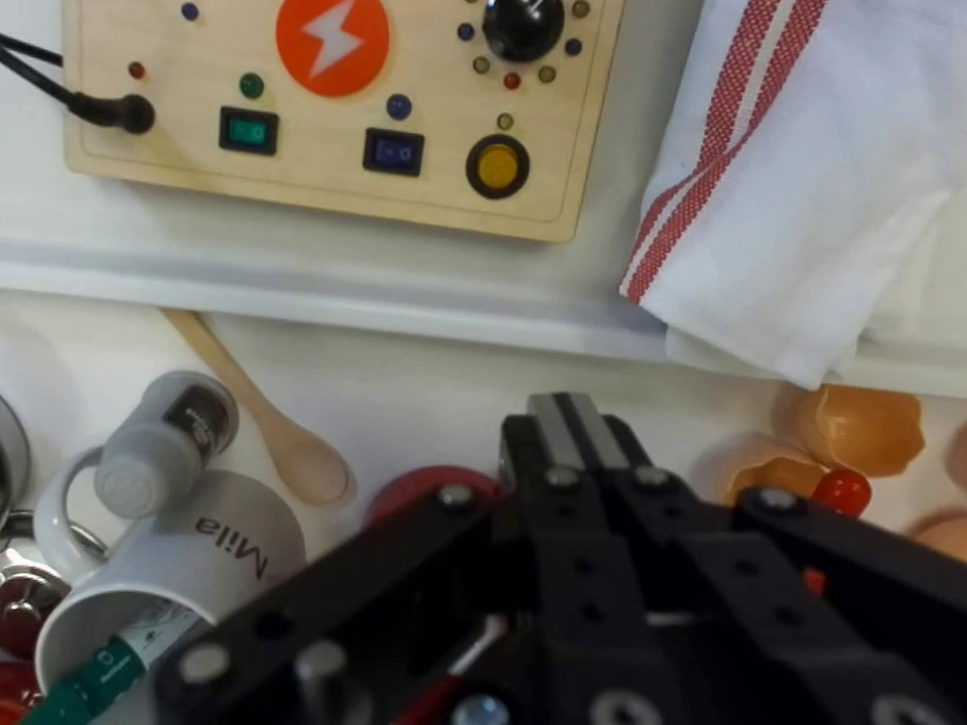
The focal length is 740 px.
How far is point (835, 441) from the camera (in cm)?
29.2
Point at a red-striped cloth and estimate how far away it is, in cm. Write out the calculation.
Pixel: (826, 134)
Edge pixels: (675, 107), (946, 198)
Apparent span = √((946 − 675)² + (198 − 107)²) = 286 px
True span ≈ 9.0 cm
Depth = focal length × true span / apparent span = 740 × 9.0 / 286 = 23.3 cm
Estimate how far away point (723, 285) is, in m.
0.241
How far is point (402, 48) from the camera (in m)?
0.257
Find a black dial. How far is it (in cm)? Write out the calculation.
Pixel: (526, 38)
Edge pixels: (482, 31), (562, 31)
Apparent span = 562 − 482 = 80 px
True span ≈ 2.6 cm
Depth = focal length × true span / apparent span = 740 × 2.6 / 80 = 24.1 cm
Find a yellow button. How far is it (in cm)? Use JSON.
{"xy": [499, 159], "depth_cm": 26.5}
